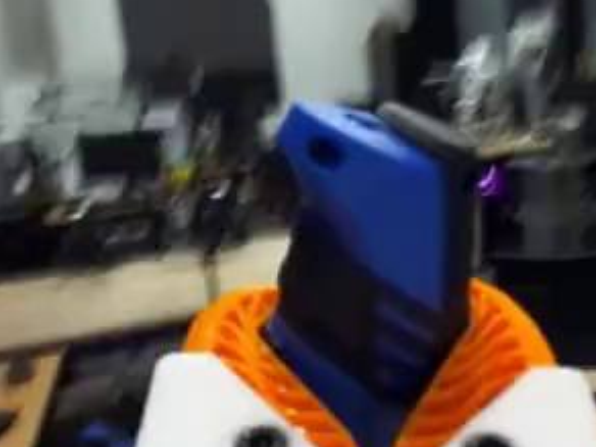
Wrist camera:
* **the blue screwdriver located at (372, 274) depth estimate:** 0.13 metres
* **viewer distance to the spot at pixel (68, 117):** 5.43 metres
* **the spot at pixel (374, 54) depth from viewpoint:** 5.84 metres
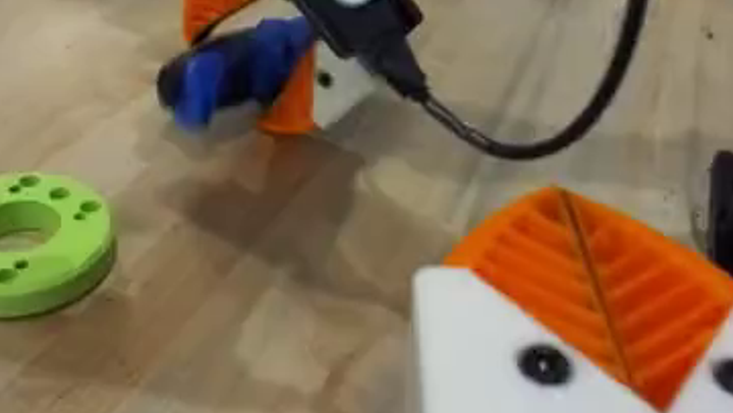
* **the screwdriver located at (224, 72) depth estimate:** 0.44 metres
* **viewer distance to the spot at pixel (402, 165):** 0.48 metres
* **the spot at pixel (646, 180) depth from viewpoint:** 0.51 metres
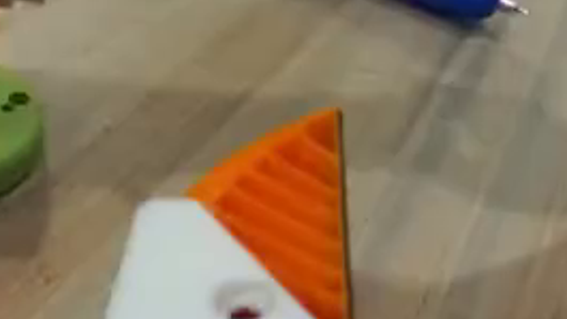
* **the spot at pixel (242, 129) depth estimate:** 0.43 metres
* **viewer distance to the spot at pixel (63, 41):** 0.45 metres
* **the spot at pixel (86, 253) depth from viewpoint:** 0.35 metres
